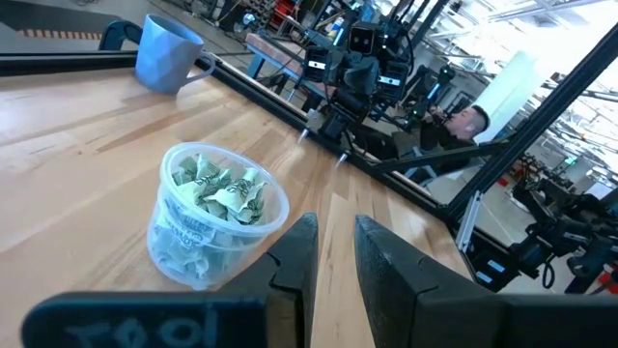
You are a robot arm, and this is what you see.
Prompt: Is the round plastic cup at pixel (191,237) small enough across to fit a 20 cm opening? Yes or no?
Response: Yes.

